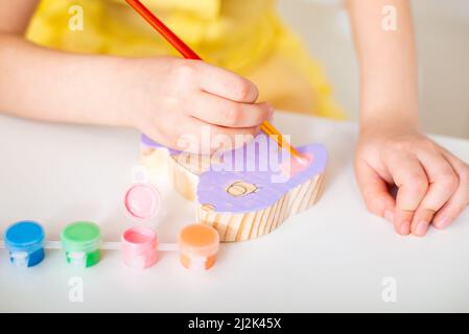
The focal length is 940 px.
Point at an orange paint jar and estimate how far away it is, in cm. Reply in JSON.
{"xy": [198, 246], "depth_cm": 58.7}
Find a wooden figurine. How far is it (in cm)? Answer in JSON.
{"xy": [241, 184], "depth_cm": 63.6}
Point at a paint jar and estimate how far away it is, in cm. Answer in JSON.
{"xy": [81, 243], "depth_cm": 58.2}
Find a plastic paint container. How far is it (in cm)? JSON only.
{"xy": [25, 243], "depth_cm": 57.9}
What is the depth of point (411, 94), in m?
0.74
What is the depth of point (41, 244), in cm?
58.7
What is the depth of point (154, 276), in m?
0.59
